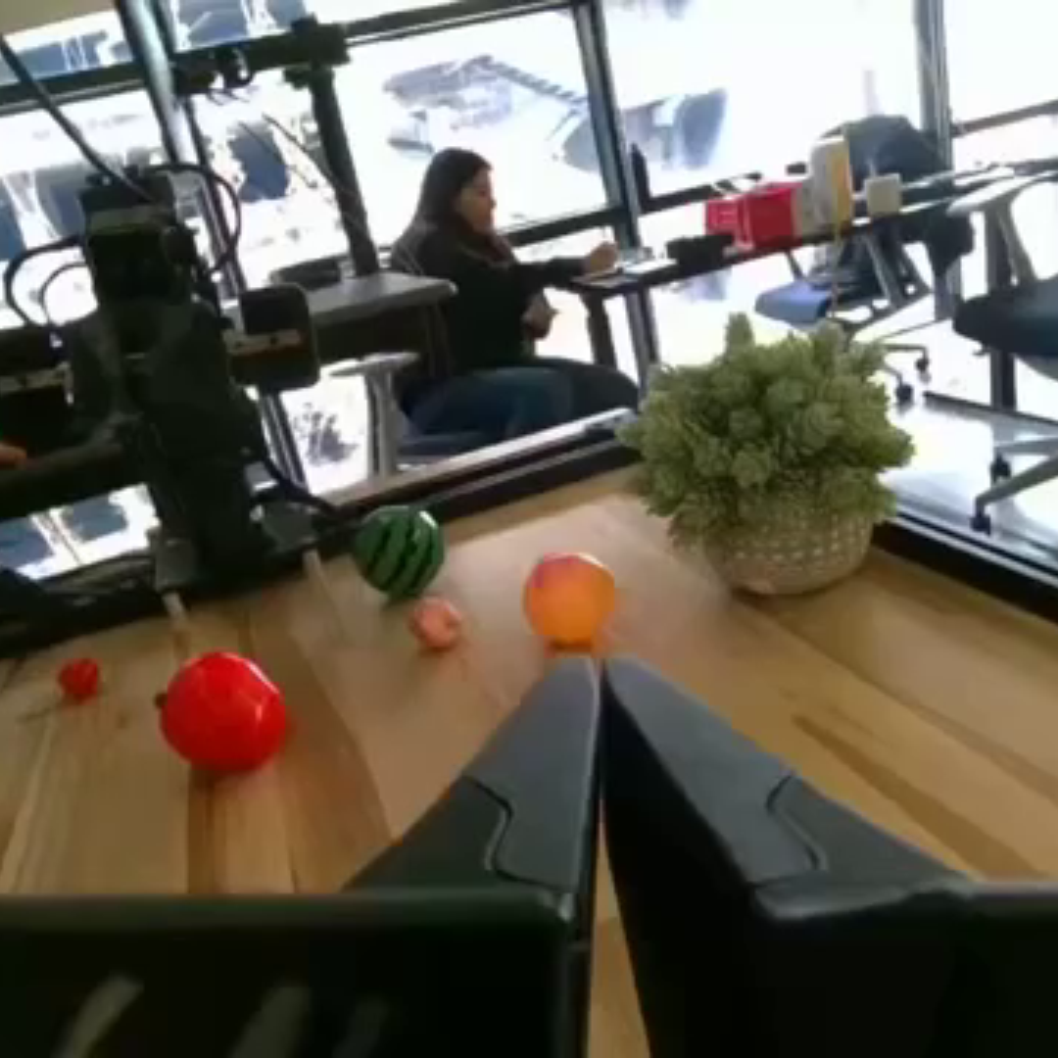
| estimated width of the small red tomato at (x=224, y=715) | 5.9 cm. |
